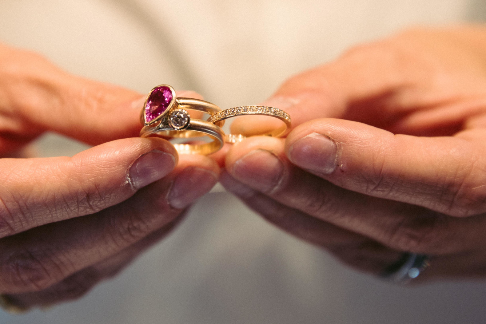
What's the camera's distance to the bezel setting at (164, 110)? around 125 millimetres
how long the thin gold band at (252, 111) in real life around 19 millimetres
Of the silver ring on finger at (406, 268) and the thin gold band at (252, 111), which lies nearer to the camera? the thin gold band
